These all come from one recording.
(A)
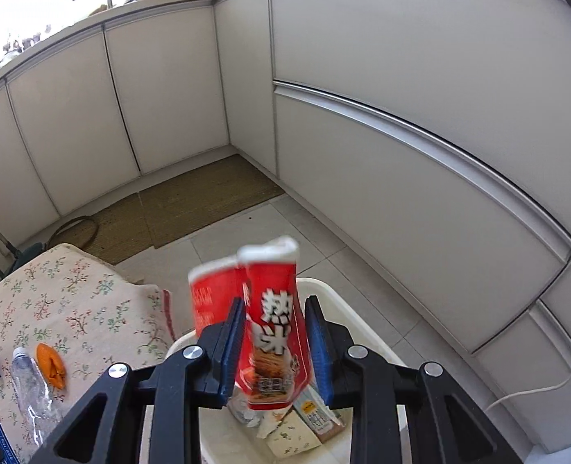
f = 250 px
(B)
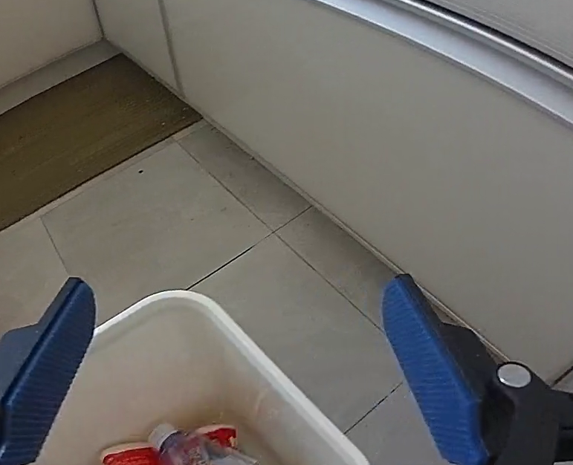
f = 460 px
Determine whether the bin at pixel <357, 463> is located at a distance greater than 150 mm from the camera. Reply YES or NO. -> YES
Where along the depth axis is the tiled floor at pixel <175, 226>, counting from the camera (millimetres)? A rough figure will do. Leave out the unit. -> 713
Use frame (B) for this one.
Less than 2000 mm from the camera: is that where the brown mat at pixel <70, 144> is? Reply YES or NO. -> YES
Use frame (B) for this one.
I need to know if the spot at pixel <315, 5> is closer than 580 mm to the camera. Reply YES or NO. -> YES
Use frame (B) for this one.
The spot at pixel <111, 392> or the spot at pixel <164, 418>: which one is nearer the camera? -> spot at pixel <111, 392>
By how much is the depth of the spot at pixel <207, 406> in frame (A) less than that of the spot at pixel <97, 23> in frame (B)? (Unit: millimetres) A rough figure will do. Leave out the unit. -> 872
